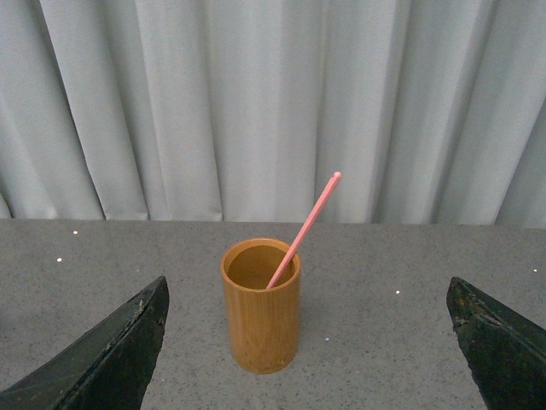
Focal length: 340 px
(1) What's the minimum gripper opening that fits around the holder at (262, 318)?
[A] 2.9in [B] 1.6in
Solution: A
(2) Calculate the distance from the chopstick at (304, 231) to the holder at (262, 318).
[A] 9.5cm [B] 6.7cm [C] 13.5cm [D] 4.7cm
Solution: A
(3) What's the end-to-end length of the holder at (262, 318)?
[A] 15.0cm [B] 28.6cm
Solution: A
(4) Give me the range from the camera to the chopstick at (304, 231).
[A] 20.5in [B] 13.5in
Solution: B
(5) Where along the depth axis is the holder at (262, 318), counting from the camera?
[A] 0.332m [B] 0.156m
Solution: A
